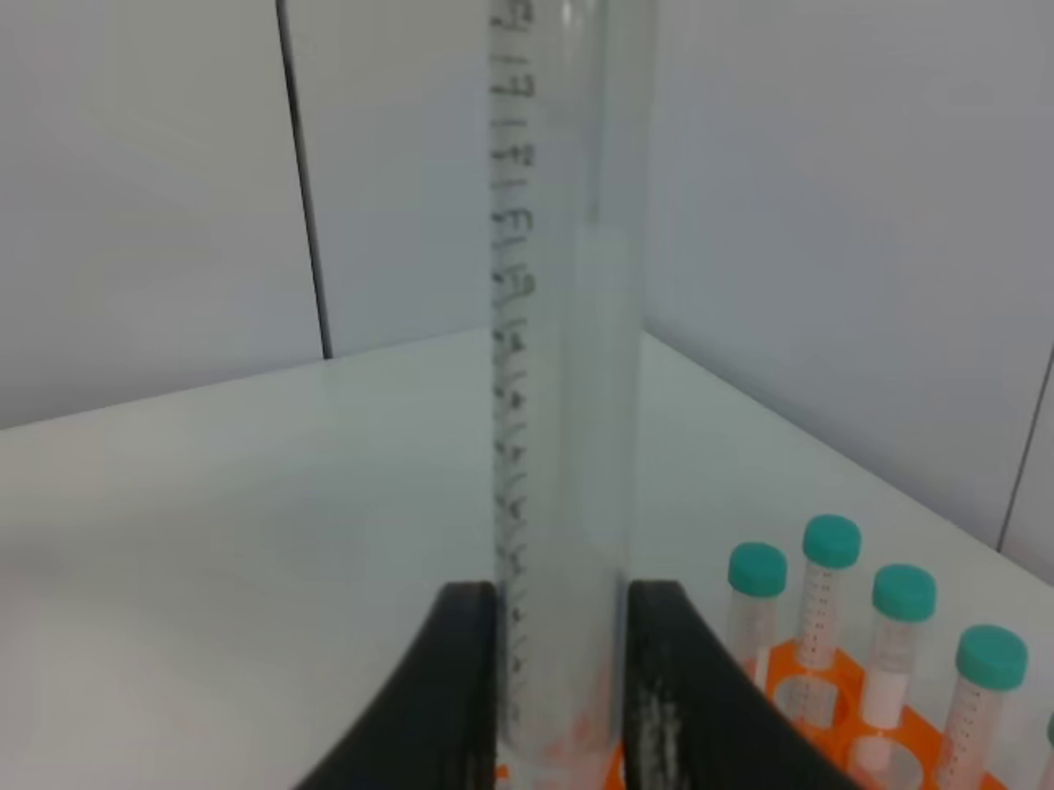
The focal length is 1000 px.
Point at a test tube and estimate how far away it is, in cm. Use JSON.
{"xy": [760, 563], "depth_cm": 36.8}
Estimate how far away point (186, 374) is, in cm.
75.6
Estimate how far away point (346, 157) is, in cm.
73.6
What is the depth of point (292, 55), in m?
0.686
